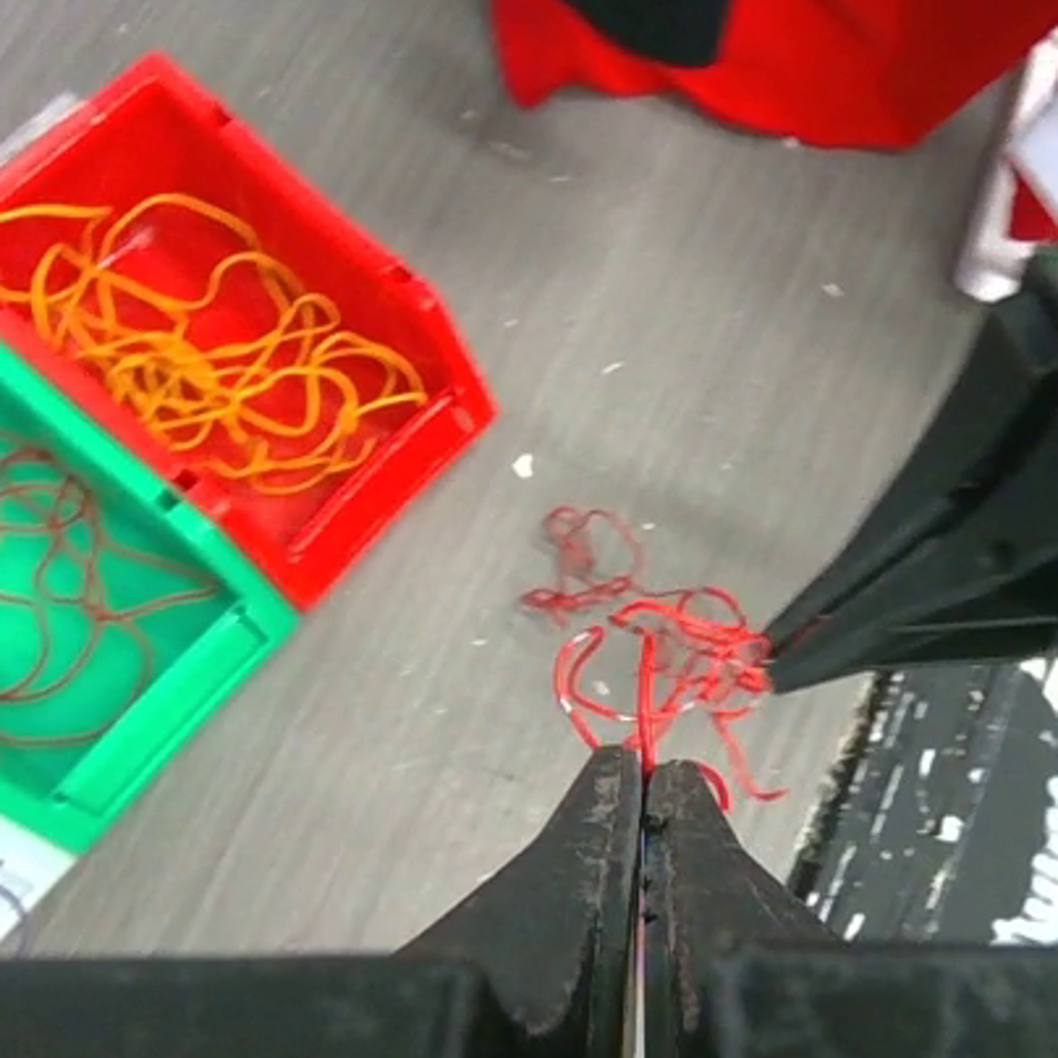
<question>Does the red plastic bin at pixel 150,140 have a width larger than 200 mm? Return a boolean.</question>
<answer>False</answer>
